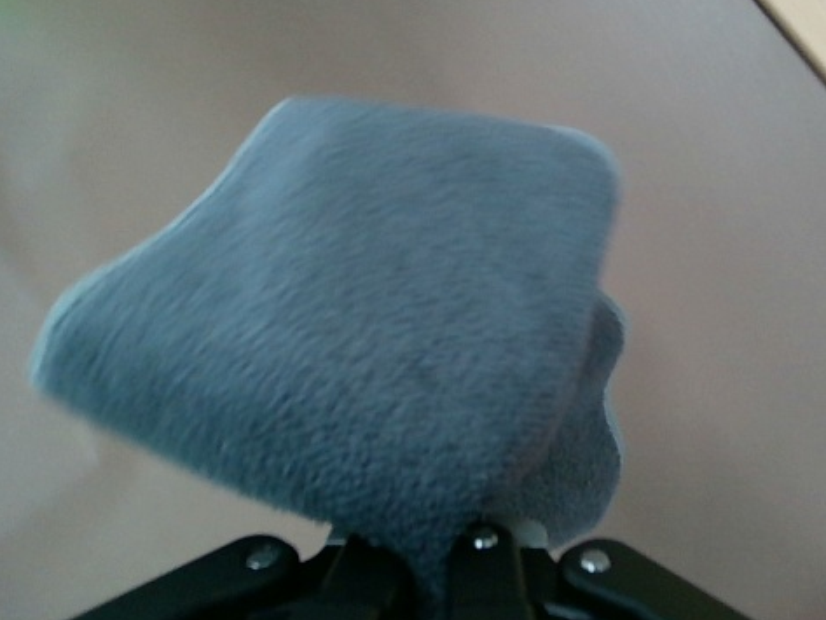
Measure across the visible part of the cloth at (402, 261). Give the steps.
Real size ≈ 8.6 cm
Edge pixels: (279, 509), (475, 116)
Size in pixels = √((475 - 279)² + (509 - 116)²) = 439 px
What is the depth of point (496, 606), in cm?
9.3
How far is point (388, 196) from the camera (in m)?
0.135
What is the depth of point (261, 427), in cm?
11.2
